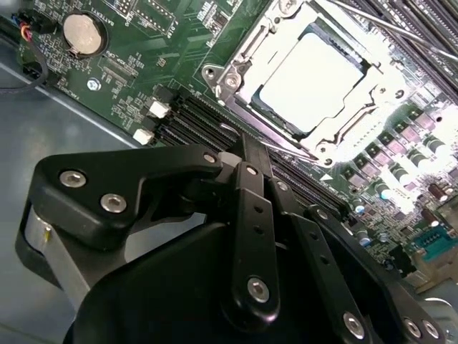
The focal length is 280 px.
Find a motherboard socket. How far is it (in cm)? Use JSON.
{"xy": [247, 54], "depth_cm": 15.1}
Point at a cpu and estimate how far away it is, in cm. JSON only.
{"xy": [311, 82], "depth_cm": 15.5}
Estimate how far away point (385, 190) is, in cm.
18.8
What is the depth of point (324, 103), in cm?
16.1
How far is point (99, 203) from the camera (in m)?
0.07
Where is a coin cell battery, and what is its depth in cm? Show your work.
Position in the image: (83, 34)
Edge pixels: (63, 40), (105, 27)
Span in pixels = sqrt((105 - 63)**2 + (40 - 27)**2) = 44 px
Real span ~ 2.4 cm
Distance = focal length * real span / span in pixels = 280 * 2.4 / 44 = 15.3 cm
